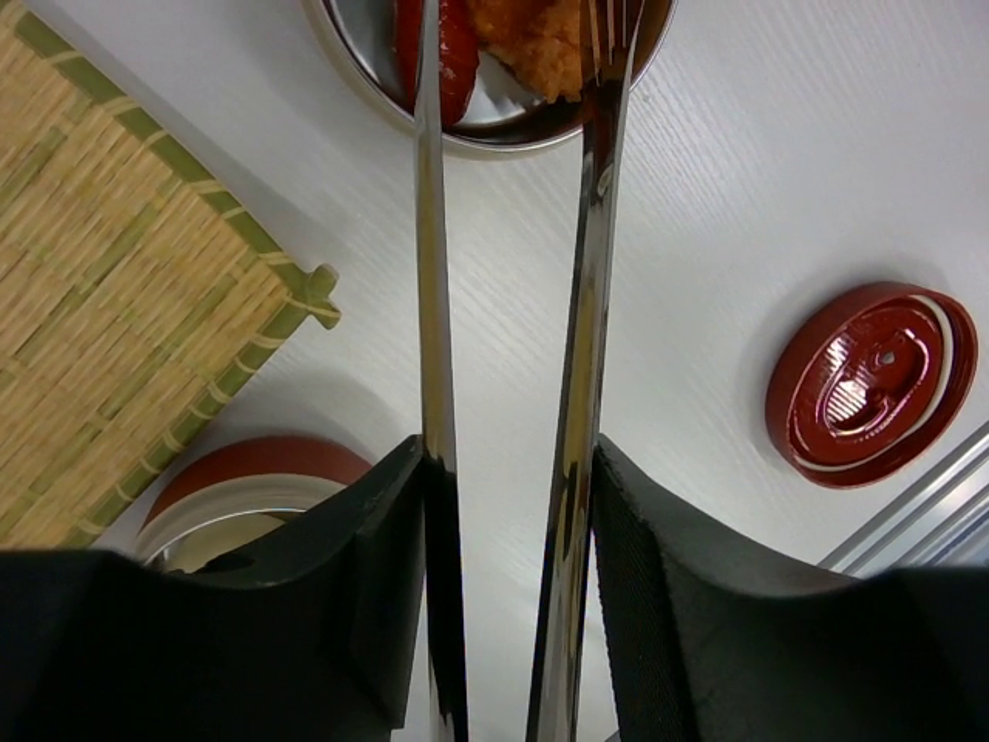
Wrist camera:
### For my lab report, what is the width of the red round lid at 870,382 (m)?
0.115 m

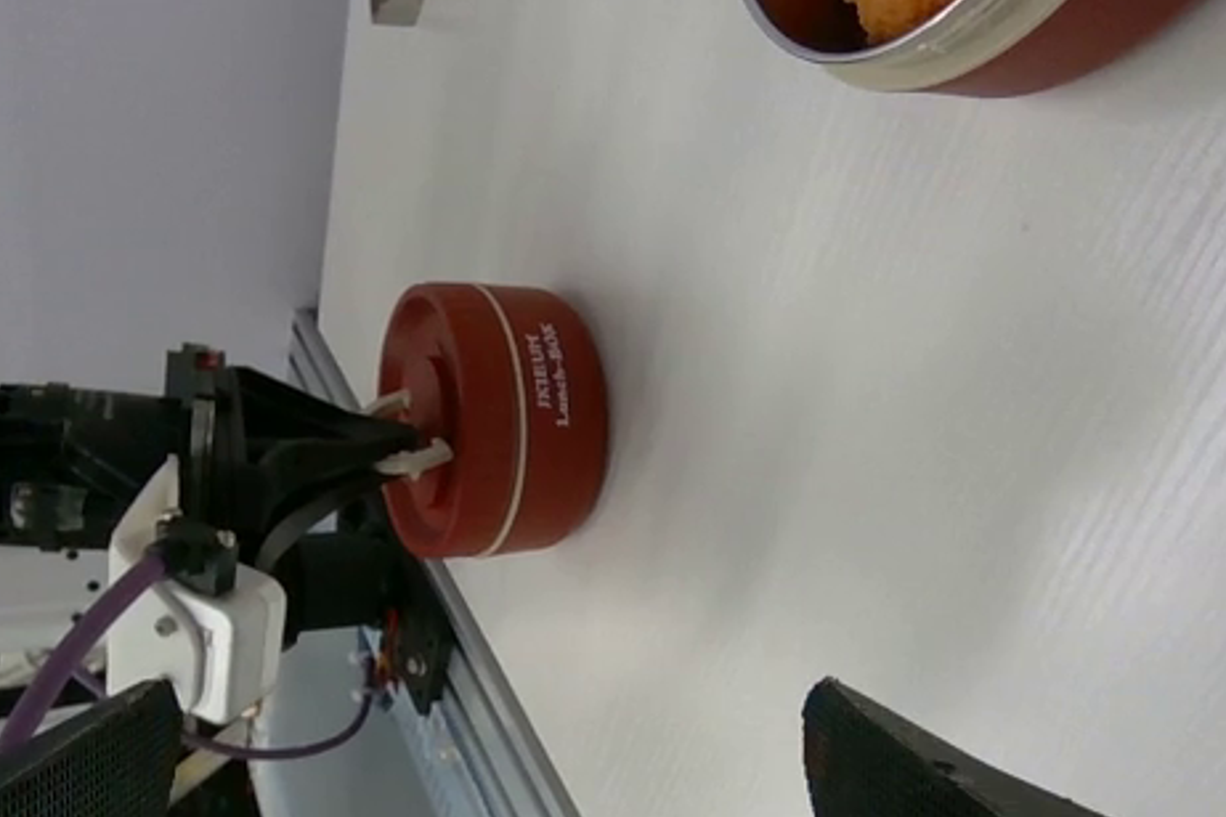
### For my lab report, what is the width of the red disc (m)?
0.085 m

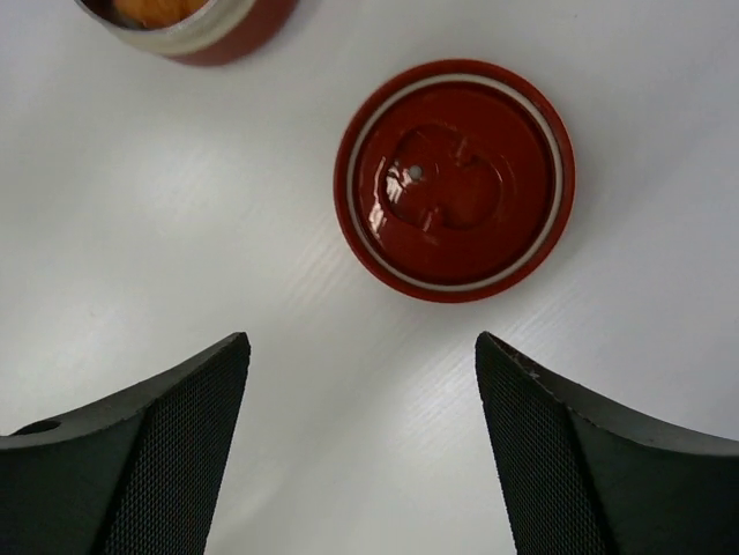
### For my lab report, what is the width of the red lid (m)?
0.117 m

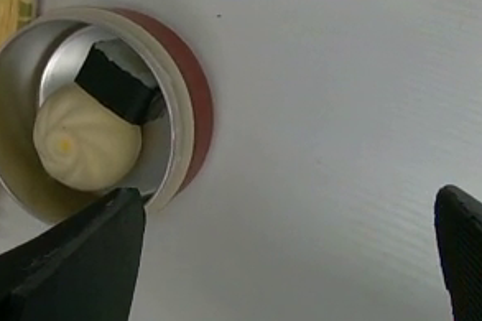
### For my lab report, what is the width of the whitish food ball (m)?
0.056 m

